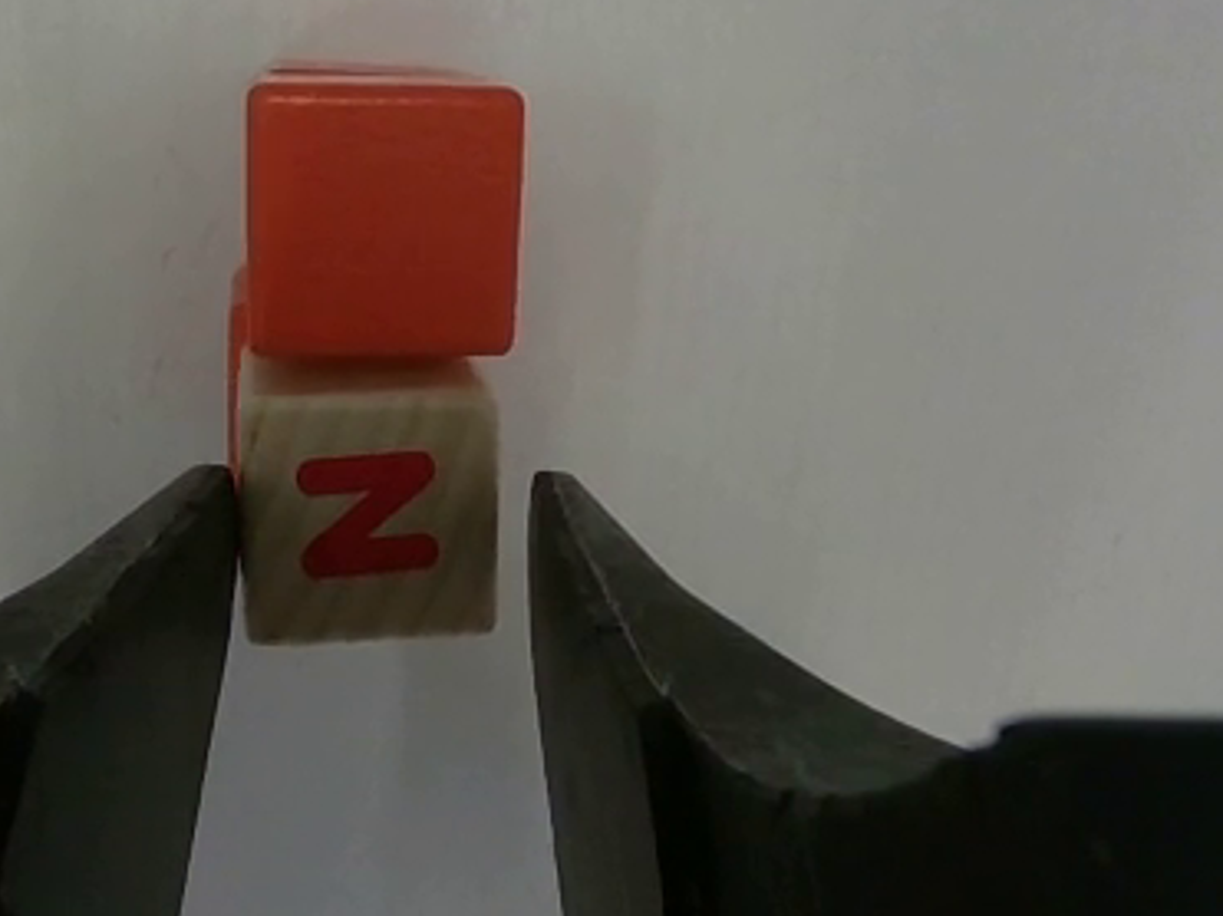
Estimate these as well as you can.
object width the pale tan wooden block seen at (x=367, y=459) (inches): 1
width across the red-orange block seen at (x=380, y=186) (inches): 1
